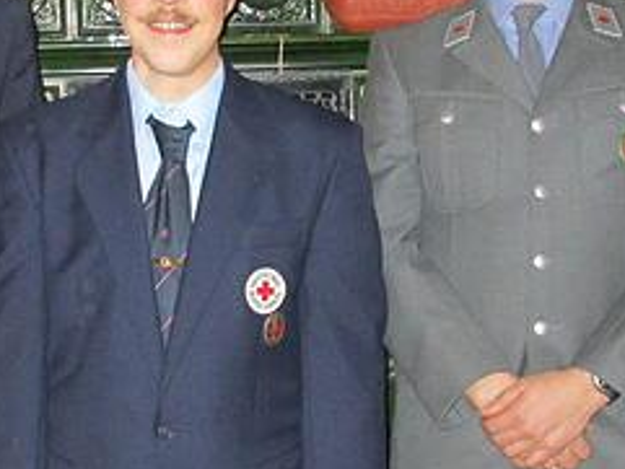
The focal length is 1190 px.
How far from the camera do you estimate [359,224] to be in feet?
5.38

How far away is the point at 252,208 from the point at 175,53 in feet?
0.75

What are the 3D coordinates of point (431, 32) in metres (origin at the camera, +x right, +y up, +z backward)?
(0.19, 0.33, -1.93)

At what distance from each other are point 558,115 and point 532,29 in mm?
151

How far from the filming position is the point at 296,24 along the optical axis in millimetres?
2970

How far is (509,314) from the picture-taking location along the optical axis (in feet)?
6.10

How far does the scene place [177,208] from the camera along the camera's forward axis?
1598 millimetres

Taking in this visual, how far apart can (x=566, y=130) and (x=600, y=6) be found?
219 mm

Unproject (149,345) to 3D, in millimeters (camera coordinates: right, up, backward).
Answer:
(-213, -142, -1551)

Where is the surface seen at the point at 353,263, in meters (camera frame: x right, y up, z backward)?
(0.05, -0.04, -1.63)

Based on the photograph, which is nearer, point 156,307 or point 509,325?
point 156,307

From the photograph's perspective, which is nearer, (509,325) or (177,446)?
(177,446)

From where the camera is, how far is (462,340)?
1.82 meters

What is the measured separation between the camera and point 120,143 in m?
1.58

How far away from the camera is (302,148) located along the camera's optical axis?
1615 mm

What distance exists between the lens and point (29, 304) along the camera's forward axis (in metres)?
1.55

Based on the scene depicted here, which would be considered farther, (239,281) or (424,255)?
(424,255)

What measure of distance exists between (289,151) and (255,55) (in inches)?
44.0

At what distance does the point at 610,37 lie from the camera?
187 centimetres

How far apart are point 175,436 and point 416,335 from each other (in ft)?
1.47

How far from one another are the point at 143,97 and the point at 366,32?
1.10 meters
